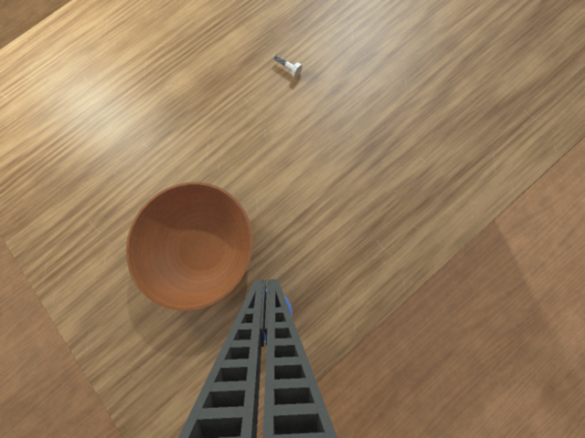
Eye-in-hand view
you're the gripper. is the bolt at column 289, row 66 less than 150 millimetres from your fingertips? no
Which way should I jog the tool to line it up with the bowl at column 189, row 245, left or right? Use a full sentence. The lateral correction needed for the bowl at column 189, row 245 is to the left.
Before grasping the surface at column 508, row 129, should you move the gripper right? yes
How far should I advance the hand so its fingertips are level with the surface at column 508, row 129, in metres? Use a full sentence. Counting only the direction the gripper points, the surface at column 508, row 129 is ahead of the jaw tips by 0.256 metres.
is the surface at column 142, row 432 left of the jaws yes
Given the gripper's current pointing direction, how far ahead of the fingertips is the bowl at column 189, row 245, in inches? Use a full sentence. Looking down the gripper's axis, the fingertips are behind the bowl at column 189, row 245 by 7.2 inches.
